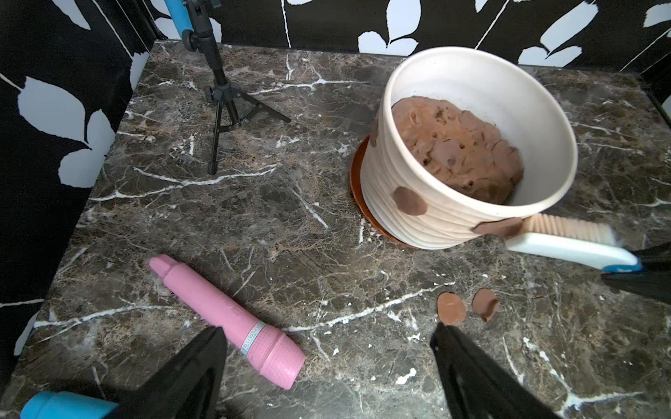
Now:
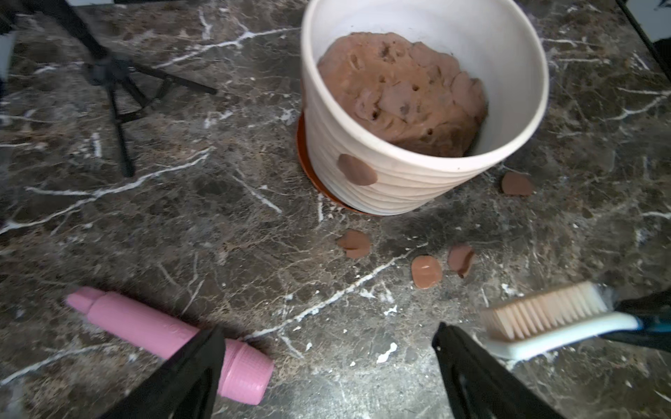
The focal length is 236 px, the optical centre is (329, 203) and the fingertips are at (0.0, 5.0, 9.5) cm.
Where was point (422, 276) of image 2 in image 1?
[446, 312]
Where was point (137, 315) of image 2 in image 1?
[200, 288]
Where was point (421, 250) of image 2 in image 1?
[447, 288]
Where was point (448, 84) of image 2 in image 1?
[490, 148]
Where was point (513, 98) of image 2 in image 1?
[545, 168]
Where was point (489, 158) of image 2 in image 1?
[525, 210]
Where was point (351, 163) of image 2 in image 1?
[407, 194]
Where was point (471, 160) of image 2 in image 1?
[508, 209]
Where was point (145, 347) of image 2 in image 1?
[200, 317]
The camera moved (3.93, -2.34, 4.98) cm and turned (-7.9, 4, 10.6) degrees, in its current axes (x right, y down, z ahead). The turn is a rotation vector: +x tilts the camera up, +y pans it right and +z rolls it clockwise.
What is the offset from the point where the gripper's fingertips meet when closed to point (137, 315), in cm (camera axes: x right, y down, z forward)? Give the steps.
Same point in image 1: (200, 288)
Lens distortion: small
Without the rotation = (200, 288) rotated by (7.9, -4, -10.6) degrees = (199, 279)
Parallax in x = 199 - 137 = 62 px
Pixels from centre = 199 - 329 = -130 px
Depth = (focal length × move right - pixels from centre × move ahead) / parallax = (236 × 3.93 - (-130) × 4.98) / 62 = (927.48 - (-647.4)) / 62 = 1574.88 / 62 = 25.4 cm
Right of the camera ≈ -20.8 cm
Down from the camera ≈ 11.4 cm
Offset = (right, down, depth) - fingertips = (-20.8, 11.4, 25.4) - (0.0, 5.0, 9.5) = (-20.8, 6.4, 15.9) cm
Between the fingers? no
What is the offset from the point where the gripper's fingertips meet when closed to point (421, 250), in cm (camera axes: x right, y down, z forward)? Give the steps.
Same point in image 1: (447, 288)
Lens distortion: small, but non-square pixels can throw off triangulation
Depth by eye ≈ 31.7 cm
Right of the camera ≈ 12.3 cm
Down from the camera ≈ 6.0 cm
Offset = (right, down, depth) - fingertips = (12.3, 6.0, 31.7) - (0.0, 5.0, 9.5) = (12.3, 1.0, 22.2) cm
Between the fingers? no
